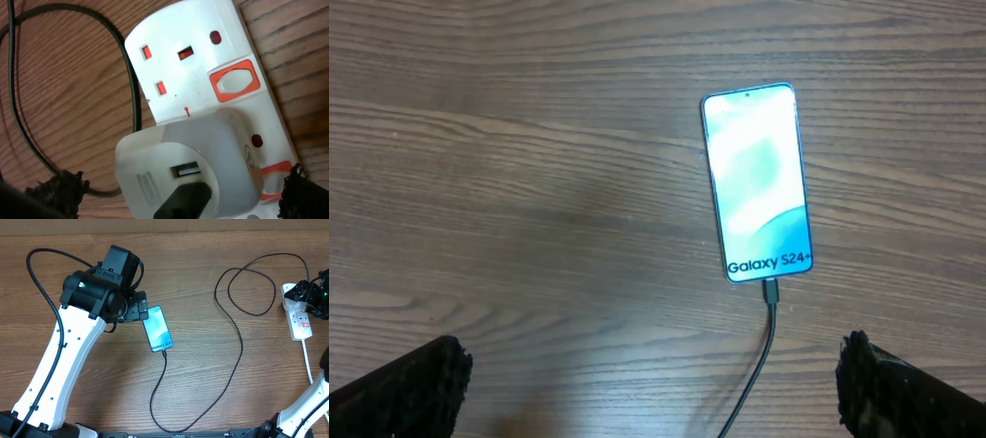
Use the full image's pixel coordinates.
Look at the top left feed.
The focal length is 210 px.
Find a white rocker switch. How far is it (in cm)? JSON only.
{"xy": [235, 81], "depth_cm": 10.3}
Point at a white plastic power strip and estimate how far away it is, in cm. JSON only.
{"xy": [192, 63], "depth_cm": 10.9}
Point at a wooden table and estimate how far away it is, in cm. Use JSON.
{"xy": [328, 51], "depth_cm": 10.4}
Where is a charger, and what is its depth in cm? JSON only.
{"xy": [231, 153], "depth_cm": 7.8}
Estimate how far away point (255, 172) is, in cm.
8.4
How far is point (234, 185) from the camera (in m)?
0.078
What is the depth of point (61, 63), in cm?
19.0
